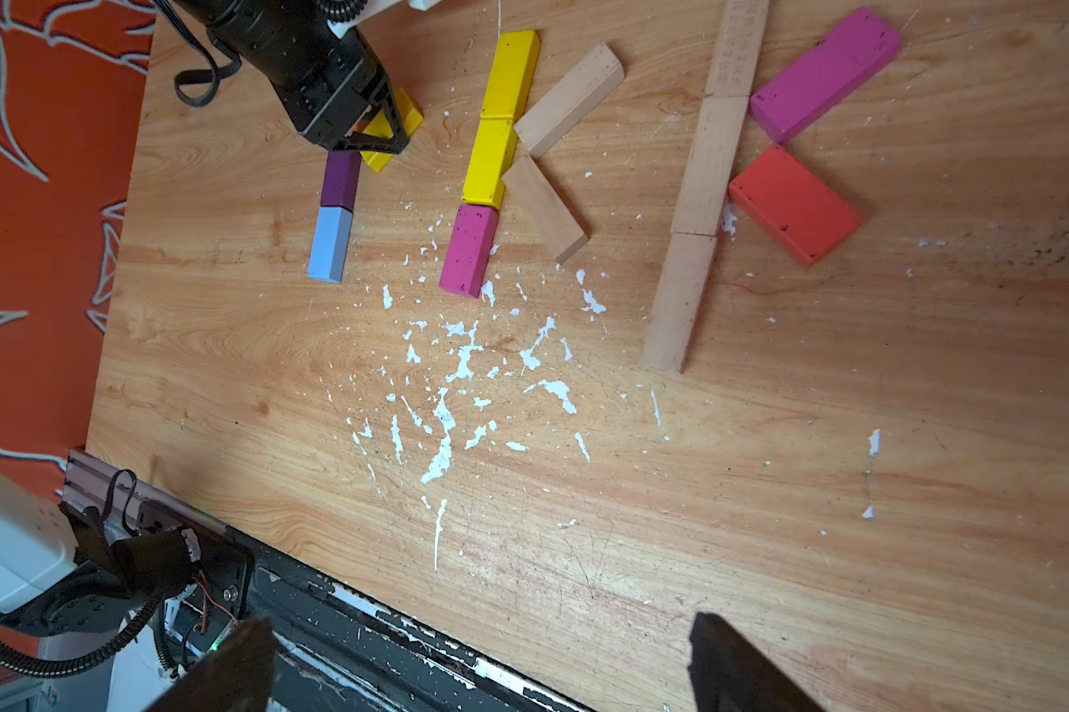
### If I tell someone standing where the camera is to look right of the light blue block at column 331, row 241 to find the small yellow block at column 494, row 139, is that correct advice?
yes

### To crop this photo so the light blue block at column 331, row 241 is cut out but the red block at column 781, row 194 stays in, which side should be trimmed: left or right?
left

### Suppose a tracker confused the two and placed the small yellow block at column 494, row 139 at the red block at column 781, row 194's location. In the image, is its error toward the right or left?
right

### Assuming the light blue block at column 331, row 241 and the red block at column 781, row 194 were identical in real size, which would cover more pixels, the red block at column 781, row 194 or the light blue block at column 331, row 241?
the red block

